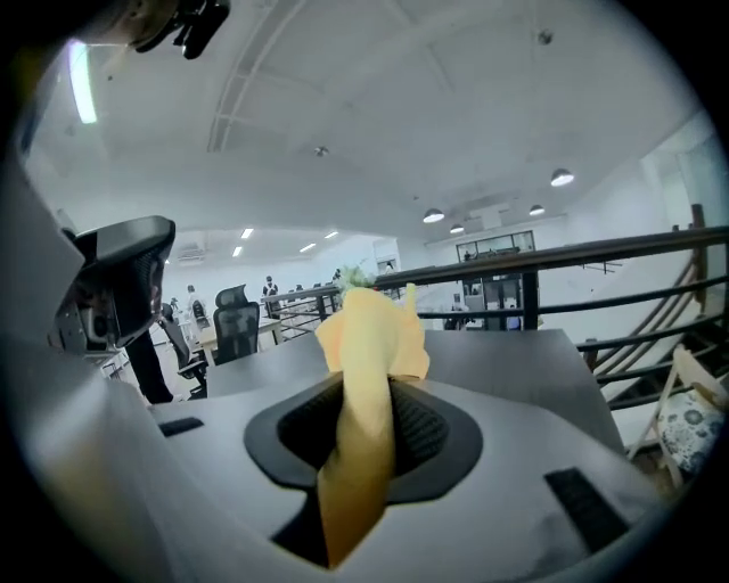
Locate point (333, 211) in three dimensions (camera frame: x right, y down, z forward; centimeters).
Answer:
(-69.1, -162.3, 344.1)

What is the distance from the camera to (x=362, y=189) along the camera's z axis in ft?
12.42

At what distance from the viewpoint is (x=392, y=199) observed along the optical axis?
446.9 centimetres

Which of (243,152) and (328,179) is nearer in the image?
(243,152)

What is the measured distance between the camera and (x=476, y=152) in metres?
2.68

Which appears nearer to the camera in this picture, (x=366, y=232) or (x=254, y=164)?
(x=254, y=164)

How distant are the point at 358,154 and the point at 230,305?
323.2 centimetres

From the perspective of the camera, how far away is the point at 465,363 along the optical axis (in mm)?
420

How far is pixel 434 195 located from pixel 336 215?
9.551ft

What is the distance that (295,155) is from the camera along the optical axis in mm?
2492

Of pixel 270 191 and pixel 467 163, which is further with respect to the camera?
pixel 467 163

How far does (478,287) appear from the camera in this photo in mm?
6873

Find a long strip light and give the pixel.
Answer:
(83, 81)

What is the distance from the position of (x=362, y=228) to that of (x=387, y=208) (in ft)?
3.59

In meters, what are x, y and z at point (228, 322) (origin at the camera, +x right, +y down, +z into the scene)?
(-1.109, 0.285, 1.159)

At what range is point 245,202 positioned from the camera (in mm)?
2219

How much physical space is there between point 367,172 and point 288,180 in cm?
166.5

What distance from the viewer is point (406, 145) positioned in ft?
8.61
